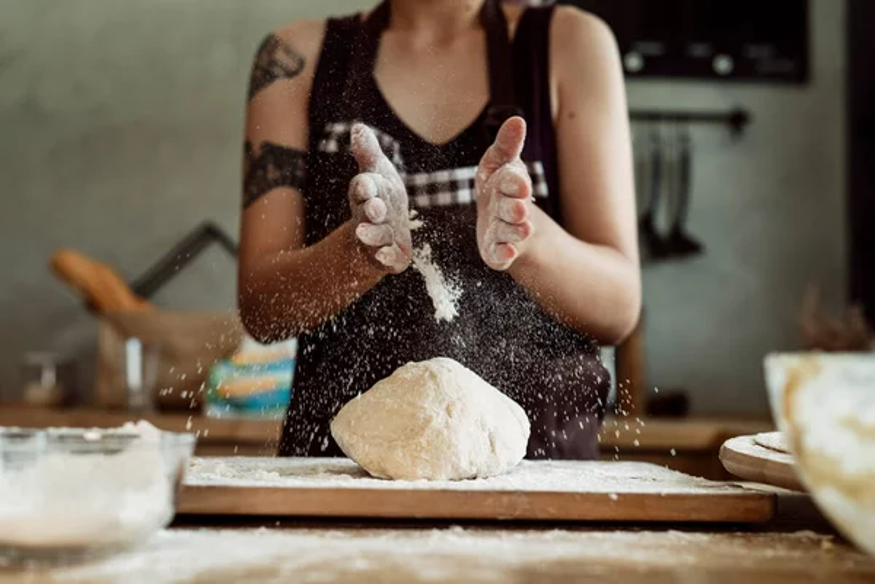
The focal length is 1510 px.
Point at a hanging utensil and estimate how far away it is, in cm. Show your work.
Pixel: (654, 199)
Edges: (651, 257), (656, 124)
Size in the image = sqrt((656 - 651)**2 + (257 - 124)**2) = 133 px
Real size ~ 26.2 cm
Distance from the camera = focal length * real size / size in the image = 1510 * 26.2 / 133 = 297.5 cm
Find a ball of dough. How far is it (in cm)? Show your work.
Pixel: (432, 425)
Edges: (331, 424), (528, 427)
Size in the image = sqrt((528 - 331)**2 + (427 - 424)**2) = 197 px
Real size ~ 20.0 cm
Distance from the camera = focal length * real size / size in the image = 1510 * 20.0 / 197 = 153.3 cm
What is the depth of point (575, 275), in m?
1.756
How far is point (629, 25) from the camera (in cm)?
296.4
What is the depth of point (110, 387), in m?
2.676
